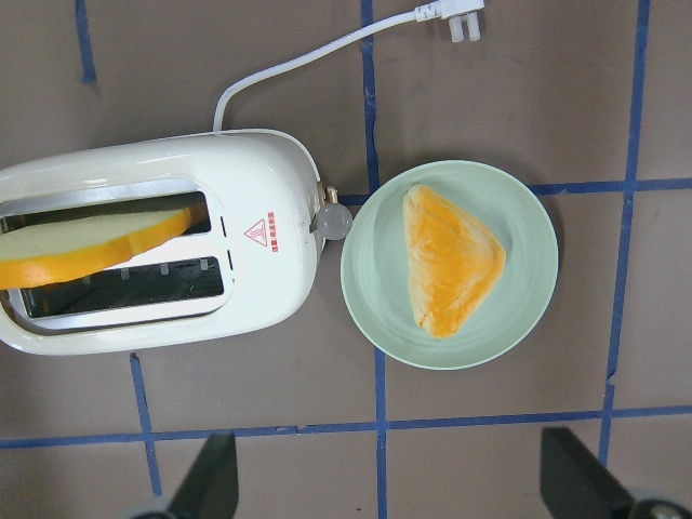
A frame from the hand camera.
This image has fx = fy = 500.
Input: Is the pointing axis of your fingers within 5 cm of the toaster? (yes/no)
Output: No.
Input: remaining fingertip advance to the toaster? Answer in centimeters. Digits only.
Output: 16.3
